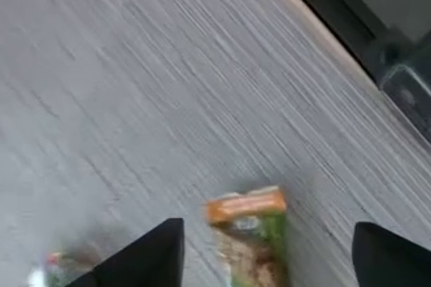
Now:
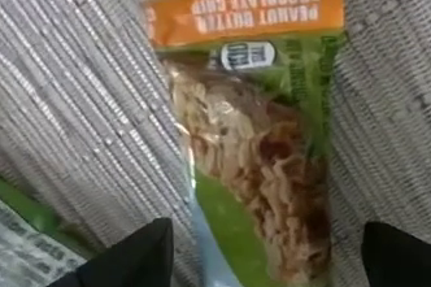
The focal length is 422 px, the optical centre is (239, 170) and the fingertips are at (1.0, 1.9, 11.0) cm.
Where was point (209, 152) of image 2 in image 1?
[235, 264]
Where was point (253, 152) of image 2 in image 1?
[254, 262]
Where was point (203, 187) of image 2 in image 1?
[235, 283]
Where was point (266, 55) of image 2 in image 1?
[255, 222]
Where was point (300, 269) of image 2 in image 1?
out of view
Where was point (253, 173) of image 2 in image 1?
[255, 272]
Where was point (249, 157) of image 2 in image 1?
[252, 265]
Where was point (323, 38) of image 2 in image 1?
[278, 212]
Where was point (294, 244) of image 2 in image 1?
out of view
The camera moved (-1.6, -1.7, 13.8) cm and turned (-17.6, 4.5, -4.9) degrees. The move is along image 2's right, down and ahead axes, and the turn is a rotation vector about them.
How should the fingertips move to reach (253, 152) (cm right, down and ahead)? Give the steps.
Same point in image 1: (254, 262)
Lens distortion: small
With the camera's turn undone = (254, 262) rotated by (17.6, -4.5, 4.9) degrees = (218, 130)
Disparity in x = 218 - 253 = -35 px
Pixels from centre = 218 - 239 = -21 px
Depth = (focal length * move right - pixels from centre * move ahead) / disparity = (422 * (-1.6) - (-21) * 13.8) / (-35) = (-675.2 - (-289.8)) / (-35) = -385.4 / (-35) = 11.0 cm
Right of the camera = (x - centre x) * depth / focal length = (253 - 239) * 11.0 / 422 = 0.4 cm
Down from the camera = (y - centre y) * depth / focal length = (152 - 170) * 11.0 / 422 = -0.5 cm
Offset = (right, down, depth) - fingertips = (0.4, -0.5, 11.0) - (1.0, 1.9, 11.0) = (-0.6, -2.4, 0.0) cm
Between the fingers? no
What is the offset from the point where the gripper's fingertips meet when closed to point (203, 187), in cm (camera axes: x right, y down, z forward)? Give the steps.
Same point in image 1: (235, 283)
Lens distortion: small
With the camera's turn undone = (235, 283) rotated by (17.6, -4.5, 4.9) degrees = (198, 149)
Disparity in y = 149 - 187 = -38 px
Pixels from centre = 149 - 170 = -21 px
Depth = (focal length * move down - pixels from centre * move ahead) / disparity = (422 * (-1.7) - (-21) * 13.8) / (-38) = (-717.4 - (-289.8)) / (-38) = -427.6 / (-38) = 11.3 cm
Right of the camera = (x - centre x) * depth / focal length = (203 - 239) * 11.3 / 422 = -1.0 cm
Down from the camera = (y - centre y) * depth / focal length = (187 - 170) * 11.3 / 422 = 0.5 cm
Offset = (right, down, depth) - fingertips = (-1.0, 0.5, 11.3) - (1.0, 1.9, 11.0) = (-2.0, -1.4, 0.3) cm
Between the fingers? maybe
